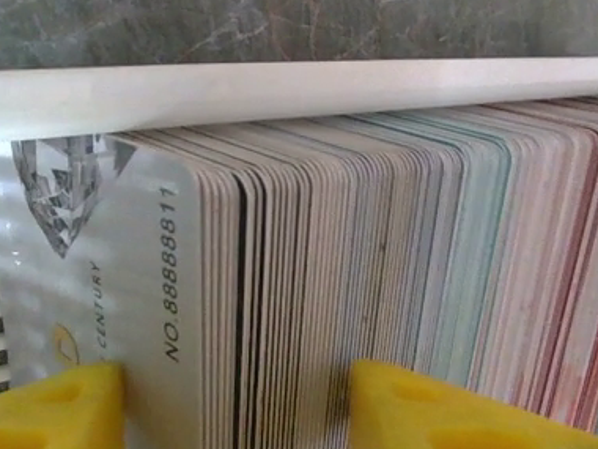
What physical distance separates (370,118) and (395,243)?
0.024m

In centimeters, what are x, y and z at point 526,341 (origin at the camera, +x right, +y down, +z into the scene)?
(4.3, 2.2, 12.4)

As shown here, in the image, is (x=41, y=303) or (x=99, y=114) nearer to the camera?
(x=99, y=114)

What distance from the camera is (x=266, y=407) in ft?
0.284

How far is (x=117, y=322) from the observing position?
8.8cm

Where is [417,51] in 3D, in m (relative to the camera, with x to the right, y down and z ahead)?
(0.030, -0.044, 0.158)

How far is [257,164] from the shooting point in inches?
2.92

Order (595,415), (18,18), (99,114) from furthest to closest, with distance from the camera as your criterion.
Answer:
(595,415) > (18,18) > (99,114)

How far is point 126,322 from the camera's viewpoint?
0.284 ft

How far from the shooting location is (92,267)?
0.089 m

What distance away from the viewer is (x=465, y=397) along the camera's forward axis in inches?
3.23

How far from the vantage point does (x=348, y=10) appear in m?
0.139

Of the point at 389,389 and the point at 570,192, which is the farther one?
the point at 570,192

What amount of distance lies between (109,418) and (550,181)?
0.262 ft

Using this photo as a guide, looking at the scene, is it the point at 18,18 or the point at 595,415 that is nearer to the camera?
the point at 18,18

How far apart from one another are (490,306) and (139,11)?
82mm

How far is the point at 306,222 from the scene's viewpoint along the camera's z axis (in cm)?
7.9

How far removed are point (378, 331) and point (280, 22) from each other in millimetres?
70

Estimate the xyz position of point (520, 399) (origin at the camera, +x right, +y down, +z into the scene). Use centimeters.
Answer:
(4.3, 3.4, 13.1)

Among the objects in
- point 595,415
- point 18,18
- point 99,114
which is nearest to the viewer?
point 99,114

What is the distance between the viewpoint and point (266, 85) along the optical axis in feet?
0.276

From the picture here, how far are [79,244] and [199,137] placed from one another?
0.084 ft
